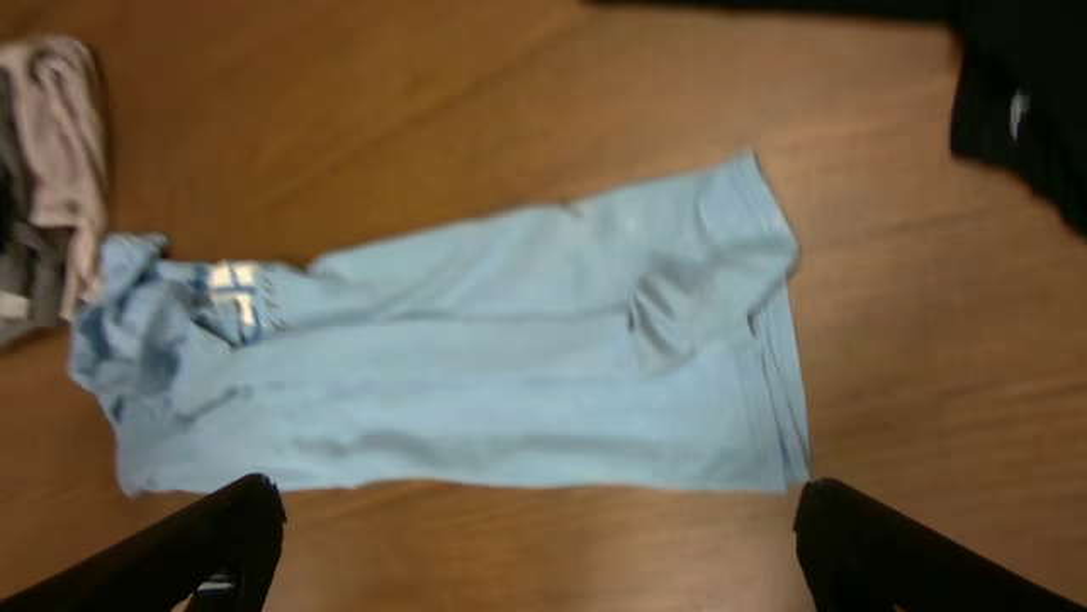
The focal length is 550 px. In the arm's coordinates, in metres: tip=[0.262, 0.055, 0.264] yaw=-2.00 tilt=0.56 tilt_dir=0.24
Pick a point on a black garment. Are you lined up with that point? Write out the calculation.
Black garment: pixel (1021, 99)
Spot straight below the gripper: (696, 359)
Error right in the picture ≈ 0.160 m
Error up in the picture ≈ 0.138 m
Picture right, in the arm's axes = (cos(yaw), sin(yaw)) = (cos(-2.00), sin(-2.00)) = (-0.416, -0.909)
Picture up, in the arm's axes = (-sin(yaw), cos(yaw)) = (0.909, -0.416)
Move = error right * picture right + error up * picture up = 0.160 * (-0.416, -0.909) + 0.138 * (0.909, -0.416) = (0.059, -0.203) m
New position = tip + move = (0.262, 0.055) + (0.059, -0.203) = (0.321, -0.148) m
Distance to move = sqrt(0.059^2 + (-0.203)^2) = 0.211 m
Lined up (within 0.02 m)? 0.211 >= 0.02, so no
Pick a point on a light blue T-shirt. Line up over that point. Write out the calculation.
Light blue T-shirt: pixel (546, 345)
Spot straight below the gripper: (696, 359)
Error right in the picture ≈ -0.103 m
Error up in the picture ≈ 0.006 m
Picture right, in the arm's axes = (cos(yaw), sin(yaw)) = (cos(-2.00), sin(-2.00)) = (-0.416, -0.909)
Picture up, in the arm's axes = (-sin(yaw), cos(yaw)) = (0.909, -0.416)
Move = error right * picture right + error up * picture up = -0.103 * (-0.416, -0.909) + 0.006 * (0.909, -0.416) = (0.048, 0.091) m
New position = tip + move = (0.262, 0.055) + (0.048, 0.091) = (0.310, 0.146) m
Distance to move = sqrt(0.048^2 + 0.091^2) = 0.103 m
Lined up before the move (within 0.02 m)? 0.103 >= 0.02, so no
